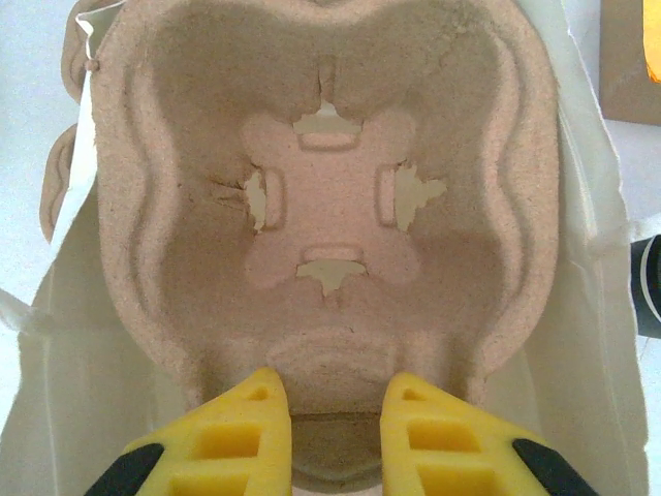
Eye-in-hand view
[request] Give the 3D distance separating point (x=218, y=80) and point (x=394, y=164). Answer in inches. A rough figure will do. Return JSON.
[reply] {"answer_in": 2}
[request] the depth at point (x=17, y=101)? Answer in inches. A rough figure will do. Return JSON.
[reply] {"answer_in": 15}
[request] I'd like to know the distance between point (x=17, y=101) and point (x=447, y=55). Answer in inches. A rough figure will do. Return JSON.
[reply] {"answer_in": 17}
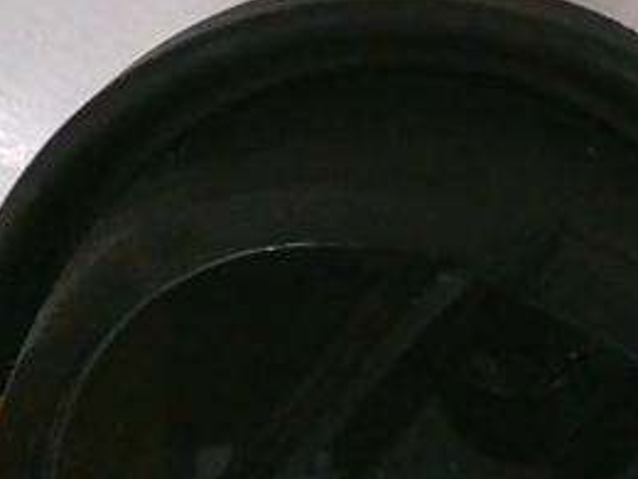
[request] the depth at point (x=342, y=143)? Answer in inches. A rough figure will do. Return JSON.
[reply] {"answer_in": 3}
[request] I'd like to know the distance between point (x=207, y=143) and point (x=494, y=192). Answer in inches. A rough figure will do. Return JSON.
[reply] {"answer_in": 1}
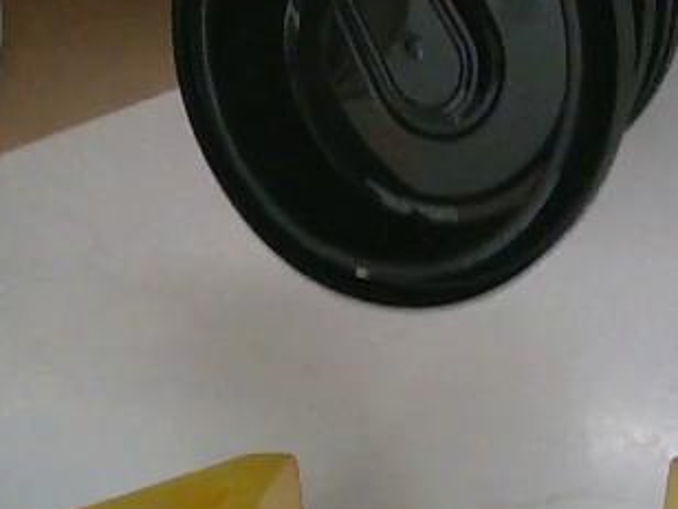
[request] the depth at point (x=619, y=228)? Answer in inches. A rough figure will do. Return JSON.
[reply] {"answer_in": 8}
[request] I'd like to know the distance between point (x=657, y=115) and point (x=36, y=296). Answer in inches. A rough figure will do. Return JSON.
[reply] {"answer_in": 9}
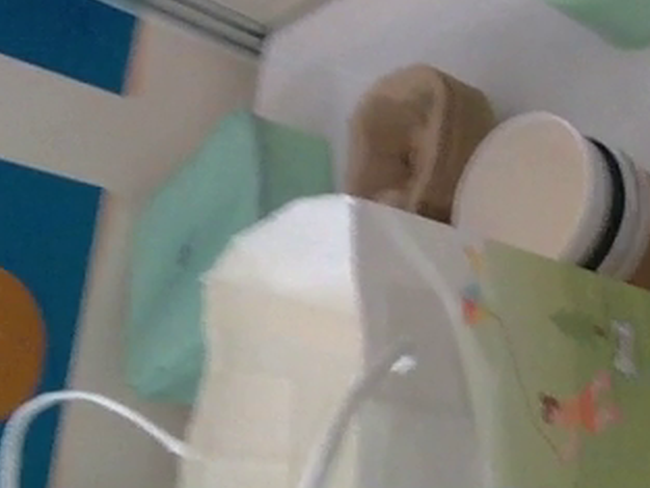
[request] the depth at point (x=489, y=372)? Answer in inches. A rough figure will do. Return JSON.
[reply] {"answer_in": 11}
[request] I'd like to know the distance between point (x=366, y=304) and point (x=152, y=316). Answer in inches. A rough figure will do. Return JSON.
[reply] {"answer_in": 24}
